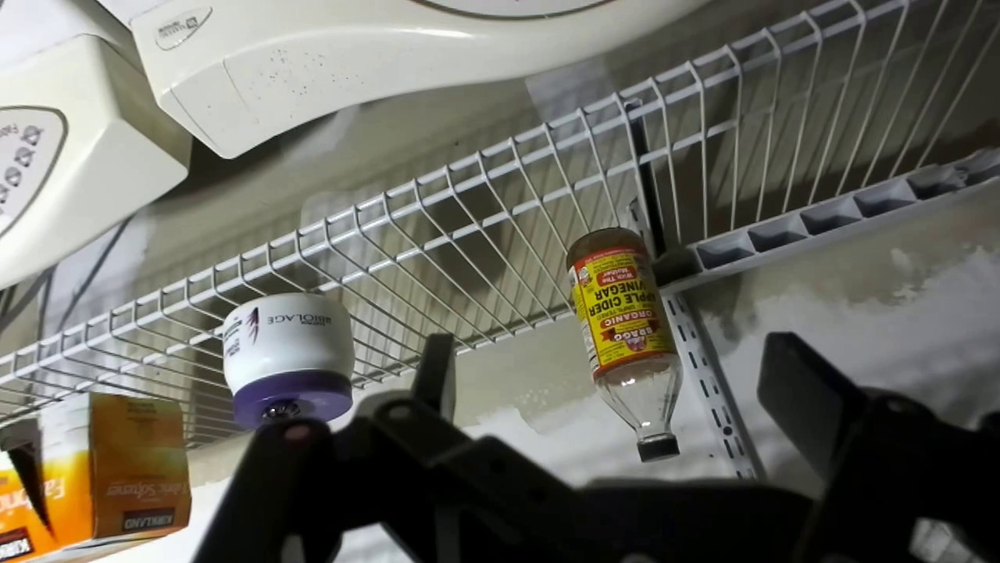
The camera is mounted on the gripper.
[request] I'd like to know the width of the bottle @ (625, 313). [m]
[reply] ~0.066 meters
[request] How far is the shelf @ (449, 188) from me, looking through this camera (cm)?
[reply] ~40.2 centimeters
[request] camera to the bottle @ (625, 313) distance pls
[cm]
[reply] ~44.9 centimeters
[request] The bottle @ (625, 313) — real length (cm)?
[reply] ~18.7 centimeters
